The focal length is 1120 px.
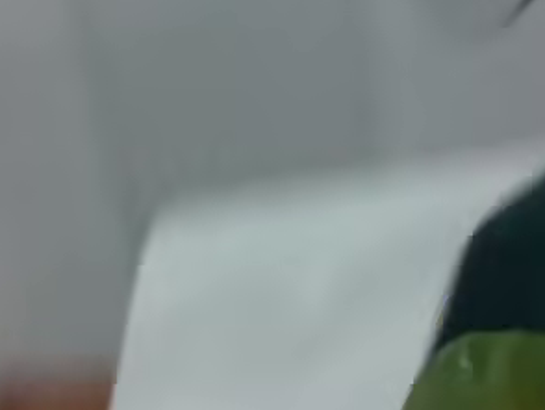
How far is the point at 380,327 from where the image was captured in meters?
0.60

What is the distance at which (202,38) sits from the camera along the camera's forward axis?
4.180ft

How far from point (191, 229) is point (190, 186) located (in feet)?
2.21

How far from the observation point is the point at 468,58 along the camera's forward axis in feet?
4.16

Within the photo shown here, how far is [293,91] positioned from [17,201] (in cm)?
38.0

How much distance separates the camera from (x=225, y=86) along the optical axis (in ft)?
4.28

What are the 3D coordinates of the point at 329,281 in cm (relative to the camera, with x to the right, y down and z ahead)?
(3.2, 4.4, 64.1)

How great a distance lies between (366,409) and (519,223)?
283mm

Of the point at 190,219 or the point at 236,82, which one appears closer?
the point at 190,219

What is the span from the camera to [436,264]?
63.8 centimetres

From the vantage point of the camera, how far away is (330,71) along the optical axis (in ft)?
4.22

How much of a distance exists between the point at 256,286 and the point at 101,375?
37.52 inches

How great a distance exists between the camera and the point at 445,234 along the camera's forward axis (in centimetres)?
65.8

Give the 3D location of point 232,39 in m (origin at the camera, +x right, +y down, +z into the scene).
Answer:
(-0.045, -0.187, 1.274)

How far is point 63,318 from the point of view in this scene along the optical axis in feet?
4.92

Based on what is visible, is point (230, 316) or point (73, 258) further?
point (73, 258)

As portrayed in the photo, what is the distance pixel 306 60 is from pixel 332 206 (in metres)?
0.60

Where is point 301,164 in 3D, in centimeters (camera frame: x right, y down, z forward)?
(3.5, -4.9, 134.9)

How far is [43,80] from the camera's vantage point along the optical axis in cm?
131.4

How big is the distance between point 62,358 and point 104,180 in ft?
0.99

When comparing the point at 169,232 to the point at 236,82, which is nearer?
the point at 169,232
